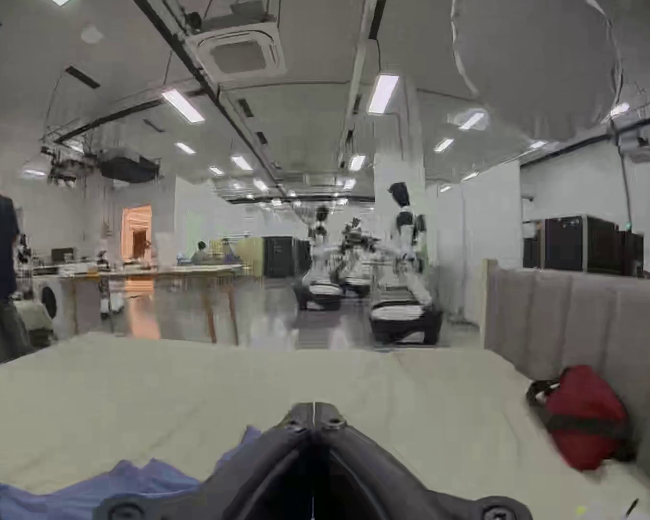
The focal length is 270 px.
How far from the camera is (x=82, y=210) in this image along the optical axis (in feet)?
18.282

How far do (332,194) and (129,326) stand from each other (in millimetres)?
7217

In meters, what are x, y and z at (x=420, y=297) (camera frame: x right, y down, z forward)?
(0.915, 0.347, 2.482)

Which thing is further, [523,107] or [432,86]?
[432,86]

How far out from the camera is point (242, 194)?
27.309ft

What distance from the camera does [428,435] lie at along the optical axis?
47.1 centimetres

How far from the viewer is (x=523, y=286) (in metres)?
0.744

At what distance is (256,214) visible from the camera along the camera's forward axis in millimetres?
8282

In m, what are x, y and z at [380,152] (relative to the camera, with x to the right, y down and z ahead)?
(1.268, -2.489, 5.914)

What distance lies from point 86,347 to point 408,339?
2.411 meters

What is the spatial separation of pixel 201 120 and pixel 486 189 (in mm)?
4752

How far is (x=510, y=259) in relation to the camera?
2256 millimetres

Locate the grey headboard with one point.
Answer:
(631,321)

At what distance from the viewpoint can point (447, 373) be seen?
30.55 inches

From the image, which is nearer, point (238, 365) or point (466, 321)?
point (238, 365)

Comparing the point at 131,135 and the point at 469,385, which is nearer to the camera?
the point at 469,385

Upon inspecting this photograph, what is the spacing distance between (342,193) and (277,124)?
3028 mm

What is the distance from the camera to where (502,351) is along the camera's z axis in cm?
82.8
